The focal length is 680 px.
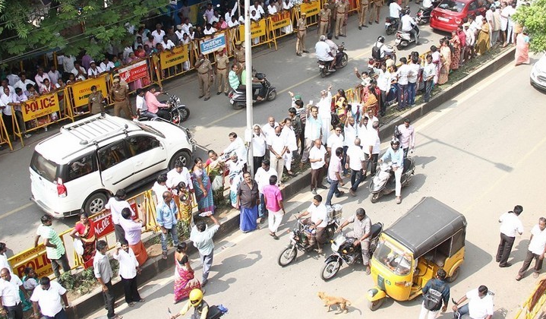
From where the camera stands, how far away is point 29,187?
15948 millimetres

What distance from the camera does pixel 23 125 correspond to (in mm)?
17764

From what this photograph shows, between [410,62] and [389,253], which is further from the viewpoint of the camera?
[410,62]

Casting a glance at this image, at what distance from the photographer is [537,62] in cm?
2051

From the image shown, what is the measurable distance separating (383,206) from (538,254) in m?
3.65

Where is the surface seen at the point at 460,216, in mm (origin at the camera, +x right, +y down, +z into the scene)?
(3401, 1026, 12204)

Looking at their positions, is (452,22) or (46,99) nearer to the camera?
(46,99)

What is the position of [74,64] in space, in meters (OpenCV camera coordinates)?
(-5.74, -2.76, 19.80)

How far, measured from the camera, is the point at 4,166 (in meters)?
16.7

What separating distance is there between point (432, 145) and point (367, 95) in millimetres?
2149

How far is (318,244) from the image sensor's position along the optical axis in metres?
13.2

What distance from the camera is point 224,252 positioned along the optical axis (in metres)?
13.8

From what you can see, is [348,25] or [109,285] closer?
[109,285]

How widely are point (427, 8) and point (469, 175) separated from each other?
11.7 metres

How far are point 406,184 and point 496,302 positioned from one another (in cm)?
411

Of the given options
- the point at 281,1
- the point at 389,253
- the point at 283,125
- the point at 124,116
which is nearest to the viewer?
the point at 389,253

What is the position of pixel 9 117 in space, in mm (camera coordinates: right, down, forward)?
(-6696, -1075, 17521)

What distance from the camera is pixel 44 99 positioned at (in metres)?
17.8

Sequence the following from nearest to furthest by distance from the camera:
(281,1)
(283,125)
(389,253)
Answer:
1. (389,253)
2. (283,125)
3. (281,1)

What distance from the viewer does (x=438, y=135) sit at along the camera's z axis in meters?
18.0

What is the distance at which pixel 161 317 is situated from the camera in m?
12.1

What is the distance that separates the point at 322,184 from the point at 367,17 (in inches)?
480

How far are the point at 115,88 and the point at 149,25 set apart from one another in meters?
5.72
